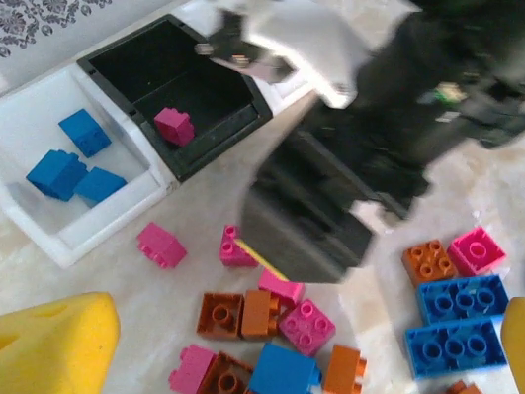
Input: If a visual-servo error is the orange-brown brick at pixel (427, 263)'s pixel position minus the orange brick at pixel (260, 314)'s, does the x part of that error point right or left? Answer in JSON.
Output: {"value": "right"}
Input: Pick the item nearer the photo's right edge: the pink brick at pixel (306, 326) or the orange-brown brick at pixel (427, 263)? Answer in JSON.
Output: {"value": "the orange-brown brick"}
